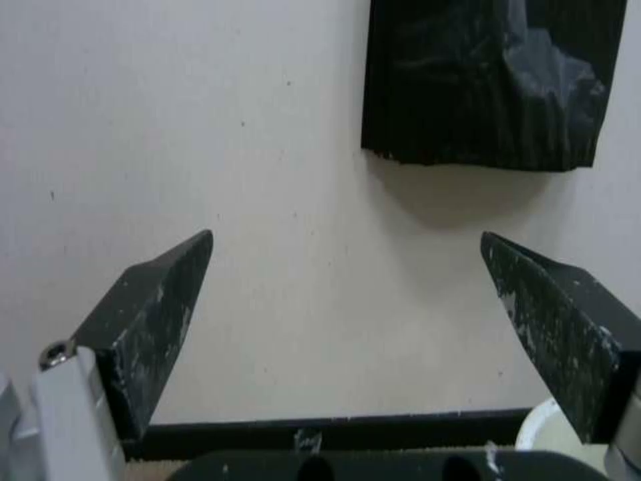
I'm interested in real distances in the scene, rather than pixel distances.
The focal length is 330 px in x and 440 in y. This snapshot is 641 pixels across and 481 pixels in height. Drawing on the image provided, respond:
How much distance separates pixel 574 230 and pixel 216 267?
54.6 cm

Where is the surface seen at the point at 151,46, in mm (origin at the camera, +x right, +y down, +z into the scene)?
(-204, -178, 392)

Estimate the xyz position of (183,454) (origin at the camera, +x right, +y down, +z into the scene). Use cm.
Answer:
(-23.5, 27.2, 55.4)

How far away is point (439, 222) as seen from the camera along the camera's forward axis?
48.5 cm

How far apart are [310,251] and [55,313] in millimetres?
382

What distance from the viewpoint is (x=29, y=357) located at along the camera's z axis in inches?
19.32

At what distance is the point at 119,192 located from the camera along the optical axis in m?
0.437

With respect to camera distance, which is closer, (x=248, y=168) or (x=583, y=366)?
(x=583, y=366)

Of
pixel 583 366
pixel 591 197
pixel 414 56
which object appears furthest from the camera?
pixel 591 197

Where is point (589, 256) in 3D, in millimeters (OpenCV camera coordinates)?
(426, 17, 513)

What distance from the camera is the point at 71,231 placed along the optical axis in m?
0.446

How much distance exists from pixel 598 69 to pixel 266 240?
0.448m

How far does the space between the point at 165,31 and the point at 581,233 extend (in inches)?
24.64

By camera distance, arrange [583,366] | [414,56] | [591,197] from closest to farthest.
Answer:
[583,366], [414,56], [591,197]

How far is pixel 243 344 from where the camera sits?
51.5cm

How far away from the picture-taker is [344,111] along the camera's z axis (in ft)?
1.413

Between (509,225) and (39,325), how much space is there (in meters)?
0.712

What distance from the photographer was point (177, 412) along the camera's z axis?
21.29 inches

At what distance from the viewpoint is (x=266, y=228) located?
0.467 metres

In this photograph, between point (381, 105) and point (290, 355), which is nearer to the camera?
point (381, 105)

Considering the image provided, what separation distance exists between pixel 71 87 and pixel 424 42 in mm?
428

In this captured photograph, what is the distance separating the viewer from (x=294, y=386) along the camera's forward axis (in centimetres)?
54.4
